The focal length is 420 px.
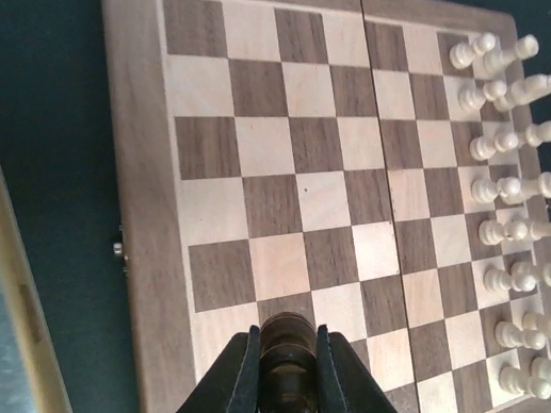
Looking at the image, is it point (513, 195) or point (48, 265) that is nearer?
point (48, 265)

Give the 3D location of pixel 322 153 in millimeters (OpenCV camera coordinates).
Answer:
(26, -29, 227)

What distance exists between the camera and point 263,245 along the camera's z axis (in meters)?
0.208

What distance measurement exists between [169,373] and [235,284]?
0.048m

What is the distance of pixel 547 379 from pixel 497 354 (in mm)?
36

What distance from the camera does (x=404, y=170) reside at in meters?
0.248

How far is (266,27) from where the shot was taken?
0.223 m

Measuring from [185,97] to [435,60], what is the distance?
6.61 inches

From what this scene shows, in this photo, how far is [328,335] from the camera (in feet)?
0.279

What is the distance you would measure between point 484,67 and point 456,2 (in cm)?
7.0

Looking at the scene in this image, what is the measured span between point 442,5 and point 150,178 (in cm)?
22.8

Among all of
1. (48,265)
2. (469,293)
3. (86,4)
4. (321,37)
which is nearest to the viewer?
(48,265)

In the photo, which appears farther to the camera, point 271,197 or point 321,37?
point 321,37

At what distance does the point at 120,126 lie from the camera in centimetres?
18.9

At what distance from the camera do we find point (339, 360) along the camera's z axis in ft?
0.242

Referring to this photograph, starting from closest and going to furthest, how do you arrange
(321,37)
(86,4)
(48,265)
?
(48,265) < (86,4) < (321,37)

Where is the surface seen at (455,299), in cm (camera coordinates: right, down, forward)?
(11.0, 5.7, 25.1)

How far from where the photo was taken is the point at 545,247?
29.1cm

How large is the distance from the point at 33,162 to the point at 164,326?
0.318ft

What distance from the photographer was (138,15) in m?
0.198

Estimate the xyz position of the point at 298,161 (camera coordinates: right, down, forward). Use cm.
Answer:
(1.2, -2.4, 22.1)

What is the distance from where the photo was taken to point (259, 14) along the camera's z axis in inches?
8.77

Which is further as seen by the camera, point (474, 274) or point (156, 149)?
point (474, 274)
